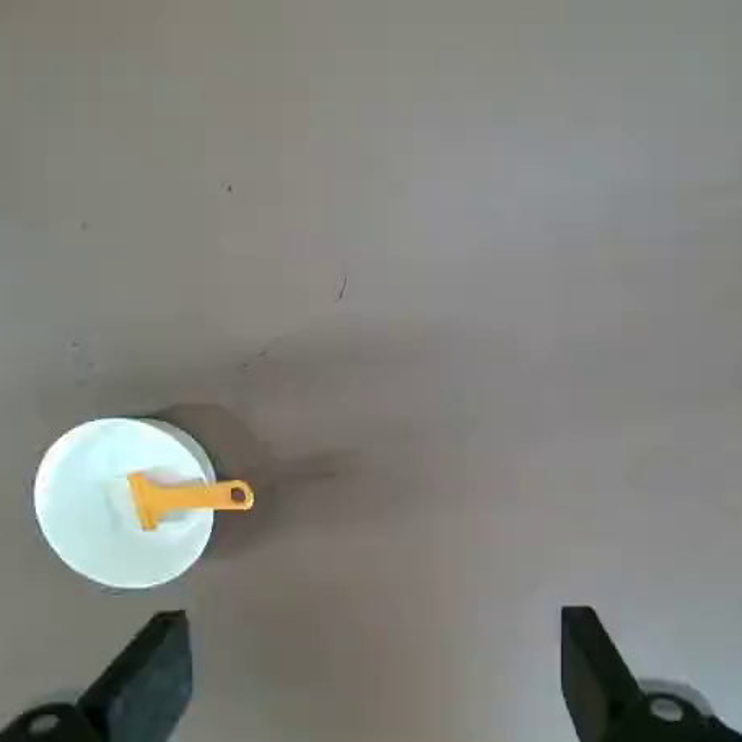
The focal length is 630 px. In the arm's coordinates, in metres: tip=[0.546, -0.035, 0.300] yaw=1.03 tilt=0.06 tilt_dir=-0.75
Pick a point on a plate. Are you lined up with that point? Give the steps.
Plate: pixel (101, 529)
Spot straight below the gripper: (410, 395)
Gap right in the picture ≈ -0.221 m
Gap up in the picture ≈ -0.093 m
Picture right, in the arm's axes = (cos(yaw), sin(yaw)) = (cos(1.03), sin(1.03)) = (0.515, 0.857)
Picture up, in the arm's axes = (-sin(yaw), cos(yaw)) = (-0.857, 0.515)
Move = gap right × picture right + gap up × picture up = -0.221 × (0.515, 0.857) + (-0.093) × (-0.857, 0.515) = (-0.034, -0.237) m
Target = tip + move = (0.546, -0.035) + (-0.034, -0.237) = (0.512, -0.272) m
Length of the move = √((-0.034)² + (-0.237)²) = 0.239 m
Lined up (within 0.02 m)? 0.239 ≥ 0.02, so no
